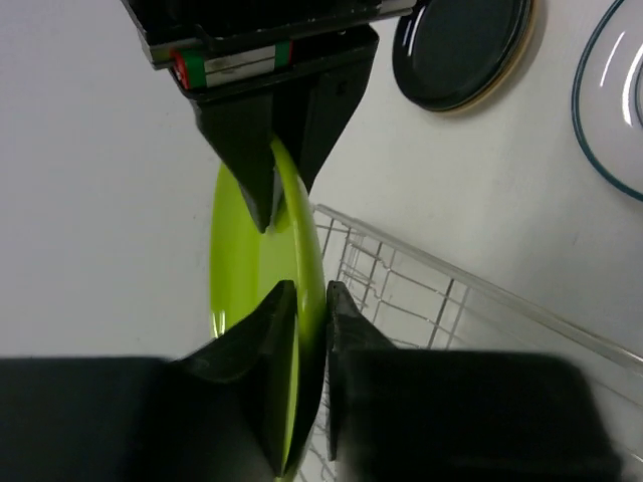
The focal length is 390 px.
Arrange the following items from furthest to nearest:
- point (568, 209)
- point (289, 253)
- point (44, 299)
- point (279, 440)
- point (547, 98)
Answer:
point (44, 299) → point (547, 98) → point (568, 209) → point (289, 253) → point (279, 440)

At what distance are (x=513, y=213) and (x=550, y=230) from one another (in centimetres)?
3.5

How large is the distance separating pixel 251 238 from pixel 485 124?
27.2 centimetres

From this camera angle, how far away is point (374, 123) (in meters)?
0.502

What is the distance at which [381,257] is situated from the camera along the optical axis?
463 mm

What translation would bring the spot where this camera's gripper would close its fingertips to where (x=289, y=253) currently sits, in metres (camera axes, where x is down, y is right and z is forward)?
(-0.011, -0.008, 0.015)

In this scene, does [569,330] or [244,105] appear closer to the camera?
[244,105]

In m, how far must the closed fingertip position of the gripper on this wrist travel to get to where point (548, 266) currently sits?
0.244

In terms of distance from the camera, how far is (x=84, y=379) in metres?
0.033

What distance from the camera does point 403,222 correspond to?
1.451ft

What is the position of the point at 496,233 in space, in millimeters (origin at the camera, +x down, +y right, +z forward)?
(-7, 155, 348)

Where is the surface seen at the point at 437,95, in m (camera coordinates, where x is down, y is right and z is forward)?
(-0.147, 0.116, 0.395)

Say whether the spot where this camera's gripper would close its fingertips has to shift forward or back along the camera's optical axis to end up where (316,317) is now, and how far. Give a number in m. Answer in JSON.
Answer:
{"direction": "back", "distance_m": 0.033}

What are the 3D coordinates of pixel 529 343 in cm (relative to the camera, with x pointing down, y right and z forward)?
(8.3, 16.8, 31.3)

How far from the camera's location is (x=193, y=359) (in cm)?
7.5

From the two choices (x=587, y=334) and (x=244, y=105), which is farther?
(x=587, y=334)

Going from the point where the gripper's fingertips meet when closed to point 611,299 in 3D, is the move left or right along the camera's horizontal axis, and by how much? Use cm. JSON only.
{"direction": "right", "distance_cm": 20.9}

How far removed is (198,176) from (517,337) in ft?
1.677

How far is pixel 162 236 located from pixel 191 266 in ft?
0.237

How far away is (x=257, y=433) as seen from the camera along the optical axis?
7.0cm

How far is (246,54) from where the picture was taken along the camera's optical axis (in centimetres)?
10.1

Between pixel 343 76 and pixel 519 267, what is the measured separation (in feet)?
0.882

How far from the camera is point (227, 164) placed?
0.138m

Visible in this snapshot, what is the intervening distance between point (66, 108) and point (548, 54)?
1.869 feet

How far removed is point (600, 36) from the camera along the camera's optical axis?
283 millimetres

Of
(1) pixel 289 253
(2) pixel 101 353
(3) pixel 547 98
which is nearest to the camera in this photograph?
(1) pixel 289 253

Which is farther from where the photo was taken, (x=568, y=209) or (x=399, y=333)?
(x=399, y=333)
